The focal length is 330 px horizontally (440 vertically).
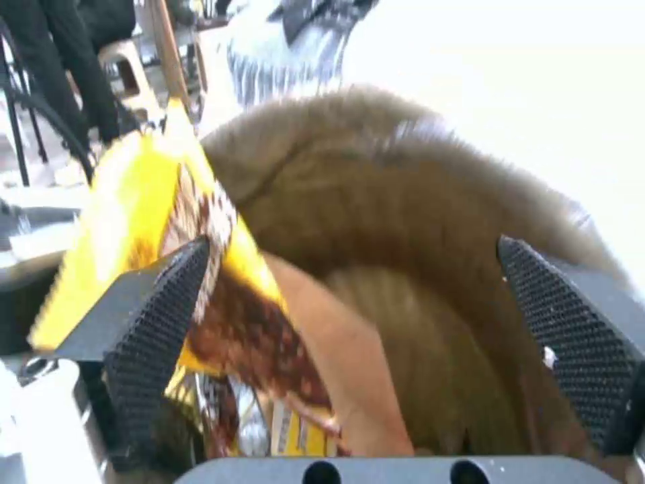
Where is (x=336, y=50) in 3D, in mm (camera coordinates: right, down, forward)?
(21, -217, 497)

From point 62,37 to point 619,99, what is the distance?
2.067 m

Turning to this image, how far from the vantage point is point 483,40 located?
32.0 centimetres

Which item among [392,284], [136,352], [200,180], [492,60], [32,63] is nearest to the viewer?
[136,352]

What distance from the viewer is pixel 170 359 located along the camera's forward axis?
9.0 centimetres

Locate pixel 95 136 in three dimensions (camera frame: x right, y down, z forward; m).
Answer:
(-1.254, -0.431, 1.784)

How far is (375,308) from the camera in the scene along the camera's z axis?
254 millimetres

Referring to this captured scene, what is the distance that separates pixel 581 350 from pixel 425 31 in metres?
0.362

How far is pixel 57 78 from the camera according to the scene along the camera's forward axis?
1581 mm

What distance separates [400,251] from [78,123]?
2.030m

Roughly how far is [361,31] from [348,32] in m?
0.024

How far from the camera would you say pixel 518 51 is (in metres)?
0.295

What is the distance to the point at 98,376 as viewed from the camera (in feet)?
0.211

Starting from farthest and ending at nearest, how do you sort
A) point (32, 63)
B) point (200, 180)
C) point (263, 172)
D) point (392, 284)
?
point (32, 63) → point (392, 284) → point (263, 172) → point (200, 180)

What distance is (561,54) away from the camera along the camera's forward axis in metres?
0.269

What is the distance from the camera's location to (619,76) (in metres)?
0.241

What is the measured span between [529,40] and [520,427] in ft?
0.802

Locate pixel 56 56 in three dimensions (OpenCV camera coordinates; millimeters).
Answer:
(-1288, -668, 1564)

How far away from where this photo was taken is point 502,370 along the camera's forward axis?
0.654 feet

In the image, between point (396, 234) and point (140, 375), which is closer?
point (140, 375)

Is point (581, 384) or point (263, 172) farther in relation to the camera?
point (263, 172)

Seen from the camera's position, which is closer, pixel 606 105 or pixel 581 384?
pixel 581 384

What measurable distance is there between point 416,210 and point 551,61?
20.1 cm
